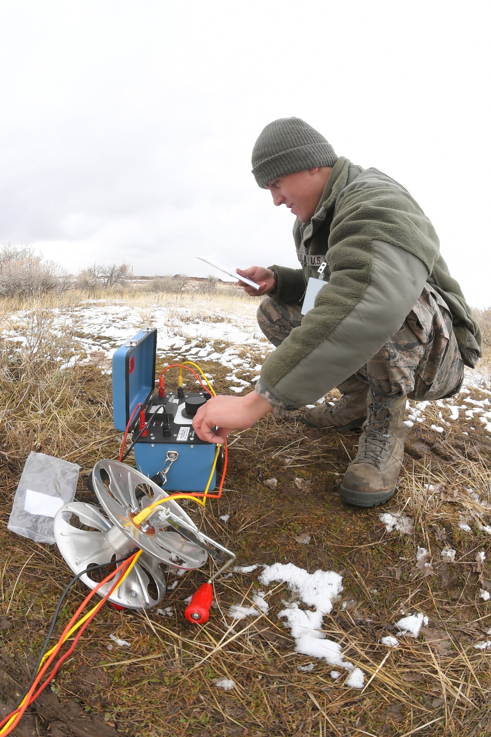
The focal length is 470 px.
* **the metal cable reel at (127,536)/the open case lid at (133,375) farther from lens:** The open case lid
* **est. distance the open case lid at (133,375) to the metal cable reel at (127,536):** 43 centimeters
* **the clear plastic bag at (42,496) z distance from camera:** 107 centimeters
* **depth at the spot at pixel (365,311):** 80 centimeters
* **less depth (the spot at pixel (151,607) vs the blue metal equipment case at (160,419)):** The spot at pixel (151,607)
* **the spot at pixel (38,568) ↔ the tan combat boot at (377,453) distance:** 82 centimeters
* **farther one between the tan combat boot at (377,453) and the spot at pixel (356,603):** The tan combat boot at (377,453)
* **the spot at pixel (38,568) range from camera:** 96 centimeters
